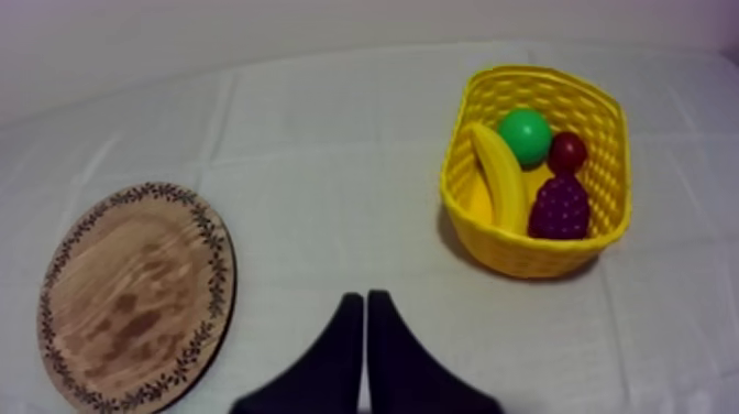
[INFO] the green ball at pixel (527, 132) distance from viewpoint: 0.448m
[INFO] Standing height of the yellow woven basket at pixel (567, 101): 0.104m
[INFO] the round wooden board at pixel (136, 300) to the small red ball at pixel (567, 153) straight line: 0.527m
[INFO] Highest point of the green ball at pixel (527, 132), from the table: 0.060m
